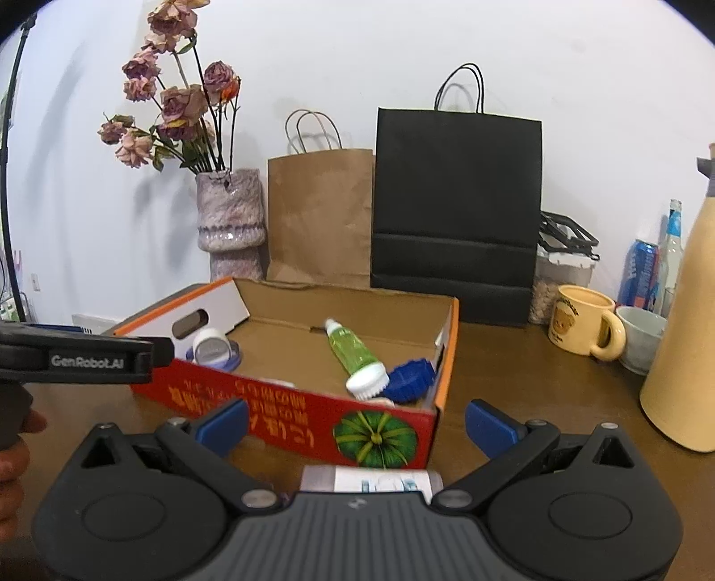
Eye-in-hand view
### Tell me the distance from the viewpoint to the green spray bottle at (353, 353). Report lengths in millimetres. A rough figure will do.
350

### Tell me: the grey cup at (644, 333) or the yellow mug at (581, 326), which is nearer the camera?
grey cup

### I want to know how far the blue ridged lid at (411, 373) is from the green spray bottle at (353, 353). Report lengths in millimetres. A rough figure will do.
71

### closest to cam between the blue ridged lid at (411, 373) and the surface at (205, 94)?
blue ridged lid at (411, 373)

